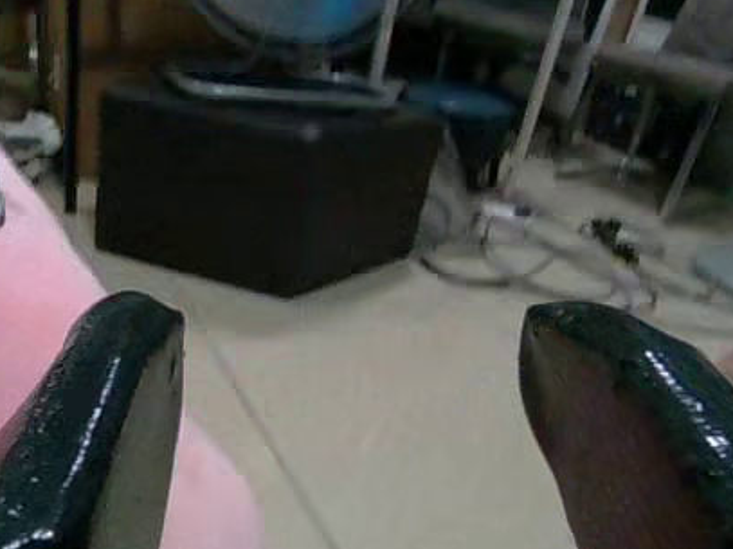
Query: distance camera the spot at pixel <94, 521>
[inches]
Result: Roughly 2.4 inches
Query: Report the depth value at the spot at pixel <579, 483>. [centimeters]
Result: Roughly 9.0 centimeters
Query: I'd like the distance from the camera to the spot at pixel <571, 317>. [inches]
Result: Roughly 3.7 inches
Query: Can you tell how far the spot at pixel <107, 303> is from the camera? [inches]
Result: Roughly 3.6 inches
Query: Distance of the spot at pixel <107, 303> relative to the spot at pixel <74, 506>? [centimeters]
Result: Roughly 3.7 centimeters
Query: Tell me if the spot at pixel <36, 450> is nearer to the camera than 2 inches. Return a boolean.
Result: False
